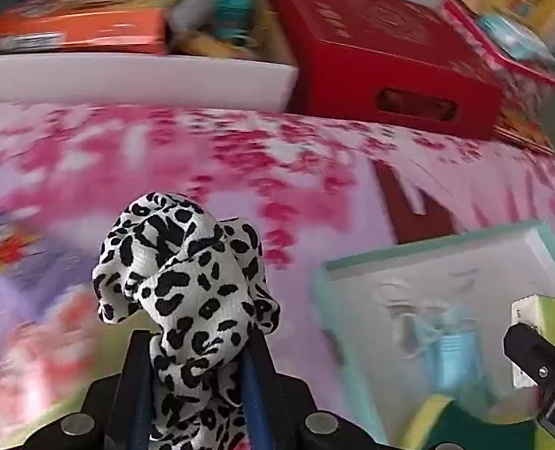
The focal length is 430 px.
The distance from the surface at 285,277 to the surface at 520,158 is 41.4 cm.
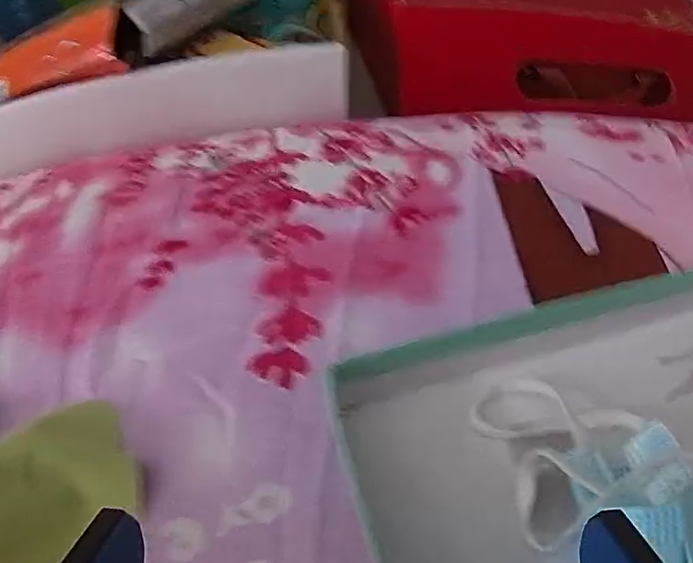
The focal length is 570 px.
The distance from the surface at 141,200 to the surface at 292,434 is 16.2 cm.
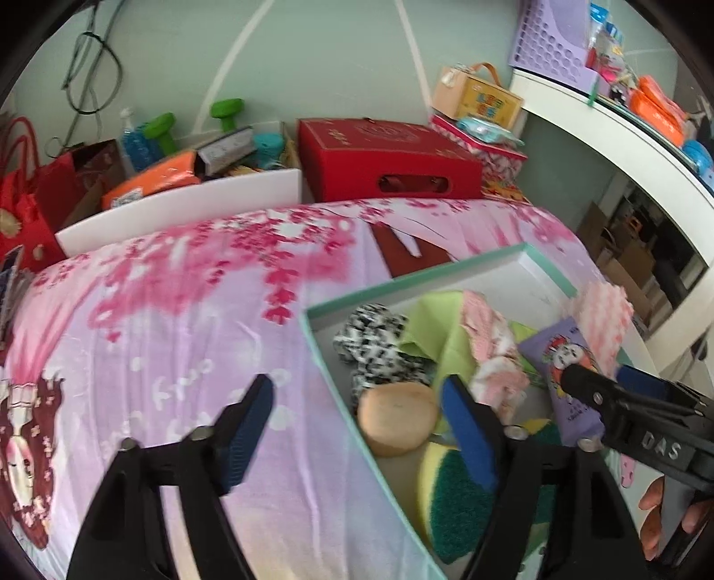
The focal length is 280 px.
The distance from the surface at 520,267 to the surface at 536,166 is 85.9 cm.
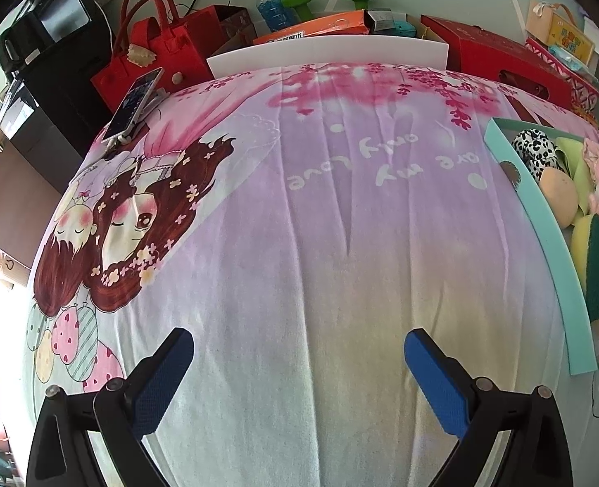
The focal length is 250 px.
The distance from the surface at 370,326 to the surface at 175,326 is 12.5 cm.
